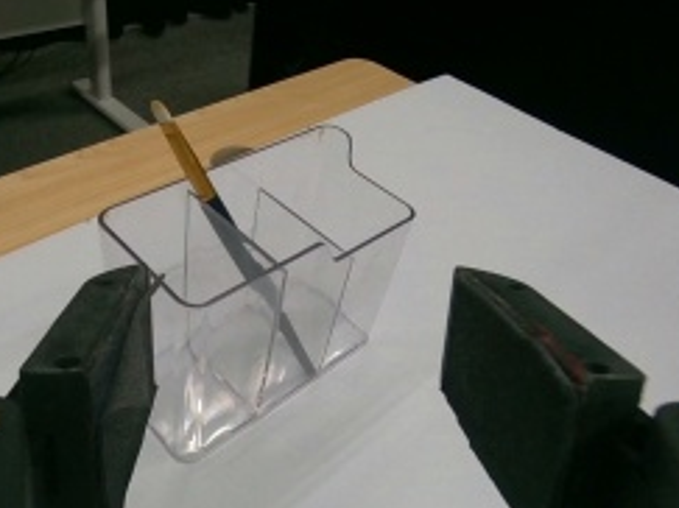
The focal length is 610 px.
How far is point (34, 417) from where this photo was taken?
6.6cm

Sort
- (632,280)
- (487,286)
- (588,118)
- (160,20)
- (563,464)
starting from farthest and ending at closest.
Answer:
(160,20) → (588,118) → (632,280) → (487,286) → (563,464)

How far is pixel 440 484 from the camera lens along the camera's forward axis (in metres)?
0.277

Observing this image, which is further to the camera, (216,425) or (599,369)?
(216,425)

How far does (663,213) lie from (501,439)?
45.7cm

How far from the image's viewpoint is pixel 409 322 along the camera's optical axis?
350 millimetres

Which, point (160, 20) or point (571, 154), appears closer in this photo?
point (571, 154)

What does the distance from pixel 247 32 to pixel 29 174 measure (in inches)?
82.59

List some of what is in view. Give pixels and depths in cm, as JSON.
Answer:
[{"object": "stick", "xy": [199, 182], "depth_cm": 23.8}, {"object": "holder", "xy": [264, 308], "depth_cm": 22.0}]

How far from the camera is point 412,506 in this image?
10.44 inches

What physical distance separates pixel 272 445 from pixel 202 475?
0.035 meters

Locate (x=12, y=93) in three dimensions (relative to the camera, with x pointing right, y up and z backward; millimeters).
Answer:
(-979, 488, -1713)

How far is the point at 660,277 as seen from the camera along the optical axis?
0.428 metres

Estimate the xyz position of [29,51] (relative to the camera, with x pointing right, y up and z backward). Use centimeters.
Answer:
(-103.7, 68.5, -192.6)

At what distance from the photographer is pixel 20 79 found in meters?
1.786

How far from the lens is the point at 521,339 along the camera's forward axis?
8.4 centimetres

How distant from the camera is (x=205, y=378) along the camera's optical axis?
221 mm

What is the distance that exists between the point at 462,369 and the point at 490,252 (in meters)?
0.324
